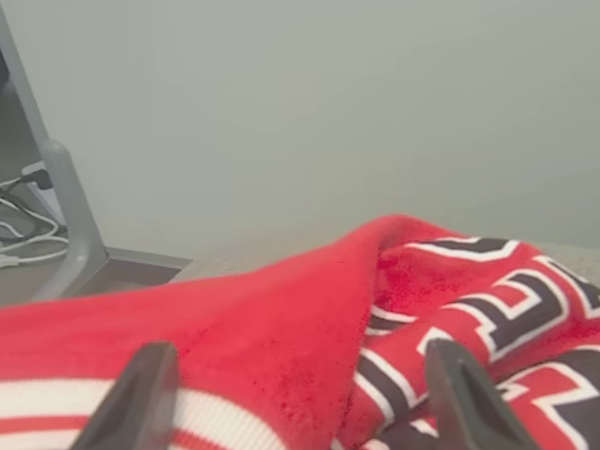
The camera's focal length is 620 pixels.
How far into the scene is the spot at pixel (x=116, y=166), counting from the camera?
Estimated at 824 millimetres.
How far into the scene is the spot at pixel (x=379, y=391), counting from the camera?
Estimated at 110 millimetres.
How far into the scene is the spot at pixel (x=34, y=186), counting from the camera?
Estimated at 1267 millimetres.
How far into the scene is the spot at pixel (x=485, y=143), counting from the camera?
Estimated at 621 millimetres.
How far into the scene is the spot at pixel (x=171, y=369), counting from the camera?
Estimated at 93 millimetres.
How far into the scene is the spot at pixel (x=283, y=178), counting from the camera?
Estimated at 736 millimetres.
